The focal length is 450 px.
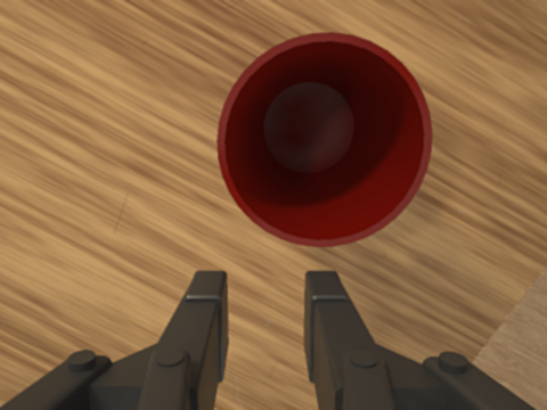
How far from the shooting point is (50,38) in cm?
24.7

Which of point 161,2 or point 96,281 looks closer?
point 161,2

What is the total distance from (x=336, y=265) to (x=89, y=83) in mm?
181

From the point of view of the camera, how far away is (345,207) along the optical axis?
202mm

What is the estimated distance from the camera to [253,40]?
0.247m

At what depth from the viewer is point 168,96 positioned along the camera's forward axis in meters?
0.254

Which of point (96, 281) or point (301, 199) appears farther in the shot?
point (96, 281)

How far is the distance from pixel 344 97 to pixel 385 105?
5.3 cm

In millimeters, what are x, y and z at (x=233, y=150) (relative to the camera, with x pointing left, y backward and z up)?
(16, -182, 22)

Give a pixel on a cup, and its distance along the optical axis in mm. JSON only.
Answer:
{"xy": [324, 139], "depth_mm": 255}

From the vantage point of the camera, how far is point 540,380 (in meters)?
1.236

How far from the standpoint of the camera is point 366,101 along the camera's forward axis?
219 millimetres

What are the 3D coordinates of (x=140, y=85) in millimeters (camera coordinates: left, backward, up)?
(75, -253, 68)

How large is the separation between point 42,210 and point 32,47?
0.311 ft

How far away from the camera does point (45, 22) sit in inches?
9.66

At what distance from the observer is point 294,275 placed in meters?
0.279

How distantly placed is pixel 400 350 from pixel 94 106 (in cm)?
24.0
